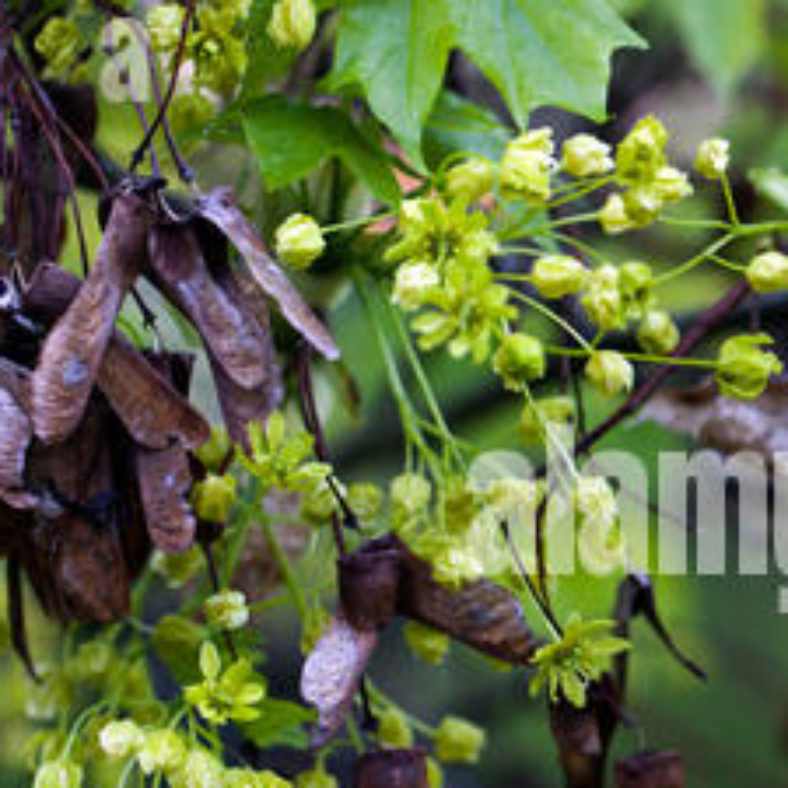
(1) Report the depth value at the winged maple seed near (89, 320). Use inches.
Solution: 13.9in.
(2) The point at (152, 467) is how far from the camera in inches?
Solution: 14.3in.
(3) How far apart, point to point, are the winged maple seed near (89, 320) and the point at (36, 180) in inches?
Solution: 1.8in.
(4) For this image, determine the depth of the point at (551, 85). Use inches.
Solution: 15.2in.
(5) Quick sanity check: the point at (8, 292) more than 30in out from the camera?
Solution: No.
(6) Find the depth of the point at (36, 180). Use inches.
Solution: 15.3in.
